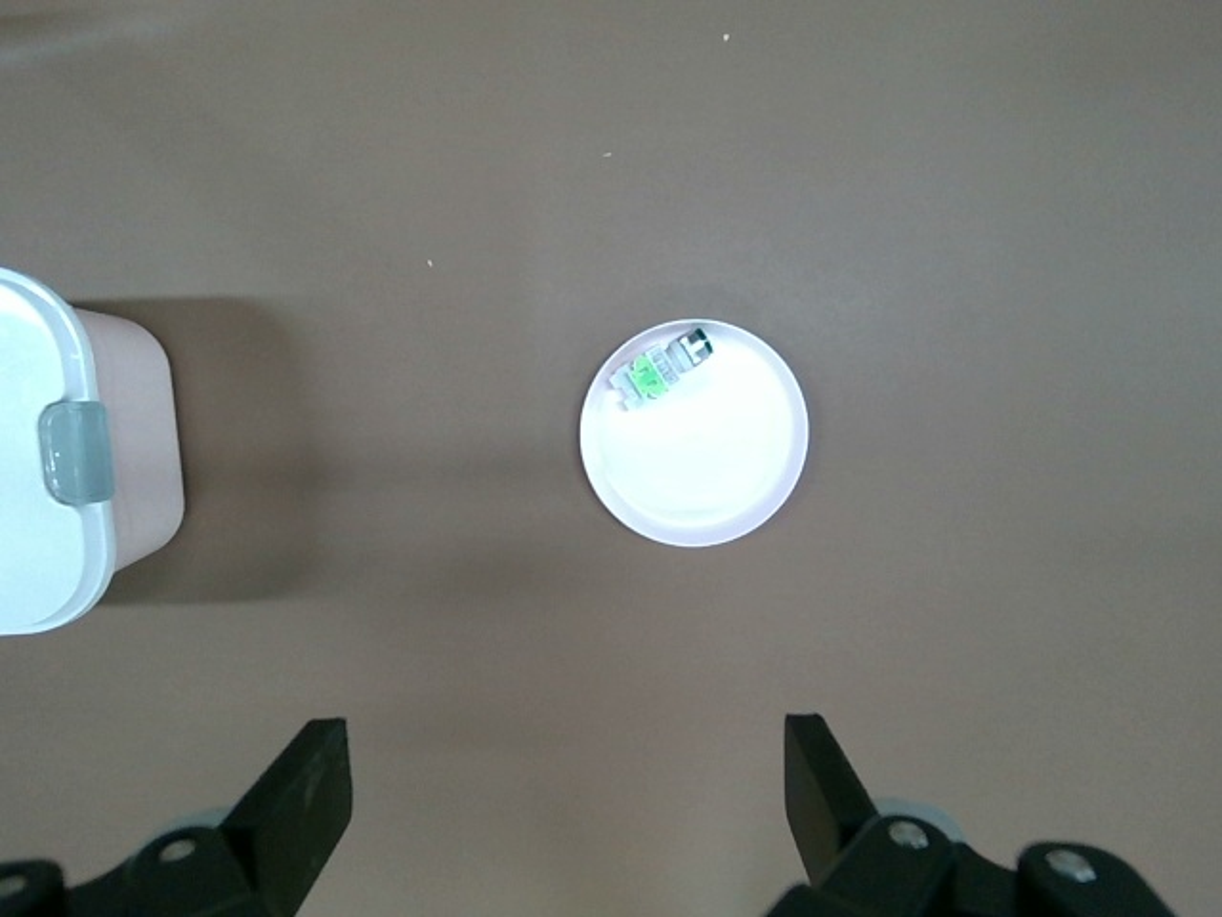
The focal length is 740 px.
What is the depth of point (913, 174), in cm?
58.7
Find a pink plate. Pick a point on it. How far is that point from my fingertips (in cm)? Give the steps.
Where the fingertips would meet: at (566, 730), depth ≈ 16.4 cm
Pink plate: at (728, 488), depth ≈ 61.6 cm
Ahead = object depth − fingertip depth = 61.6 − 16.4 = 45.2 cm
Right of the fingertips ≈ 10.5 cm
Down from the fingertips ≈ -3.8 cm
Straight-line distance = √(ahead² + right² + down²) = √(45.2² + 10.5² + (-3.8)²) = 46.6 cm
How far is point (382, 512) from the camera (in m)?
0.625
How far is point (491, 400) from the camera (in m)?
0.612
